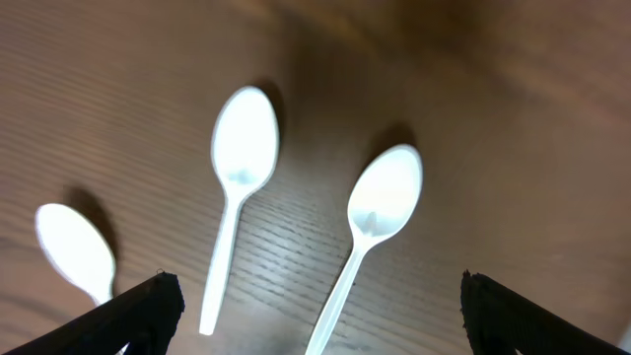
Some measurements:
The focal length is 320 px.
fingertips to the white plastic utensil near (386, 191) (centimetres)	10
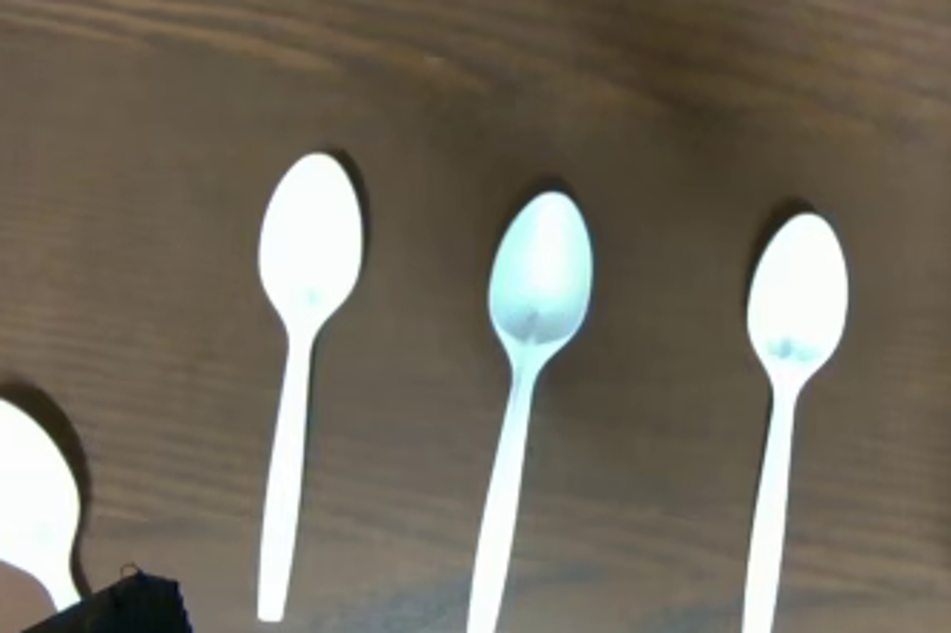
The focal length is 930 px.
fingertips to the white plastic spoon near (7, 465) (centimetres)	31
